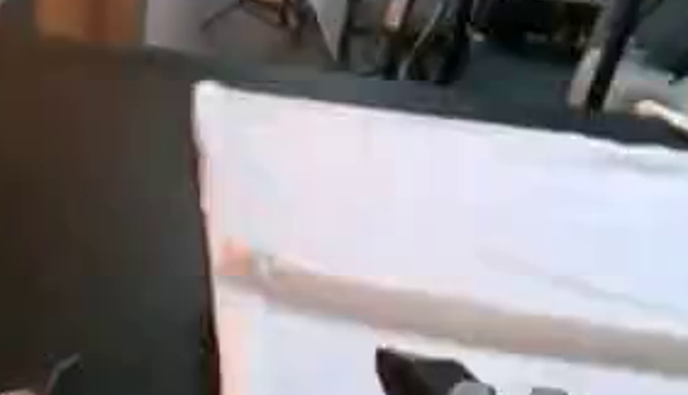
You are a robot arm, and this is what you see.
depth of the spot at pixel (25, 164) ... 38.8 cm.
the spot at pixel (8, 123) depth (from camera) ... 42.7 cm.
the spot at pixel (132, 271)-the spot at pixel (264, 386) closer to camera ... The spot at pixel (264, 386).
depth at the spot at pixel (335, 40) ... 332.0 cm.
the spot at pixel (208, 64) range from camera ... 57.6 cm.
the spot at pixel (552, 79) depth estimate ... 373.1 cm.
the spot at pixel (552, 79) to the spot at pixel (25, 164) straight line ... 354.0 cm.
